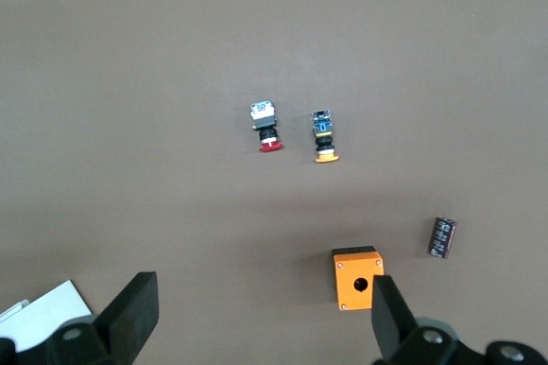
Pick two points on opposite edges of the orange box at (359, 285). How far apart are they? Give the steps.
Physical size ~ 8.6 cm
Edges: (357, 252), (361, 309)
Size in pixels = sqrt((361 - 357)**2 + (309 - 252)**2) = 57 px
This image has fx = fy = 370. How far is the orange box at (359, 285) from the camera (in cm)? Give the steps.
Depth = focal length * physical size / size in pixels = 370 * 8.6 / 57 = 55.8 cm
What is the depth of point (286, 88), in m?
0.605
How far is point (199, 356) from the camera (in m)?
0.635
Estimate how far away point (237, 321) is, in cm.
63.0
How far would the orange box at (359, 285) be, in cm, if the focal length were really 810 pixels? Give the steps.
Depth = focal length * physical size / size in pixels = 810 * 8.6 / 57 = 122.2 cm
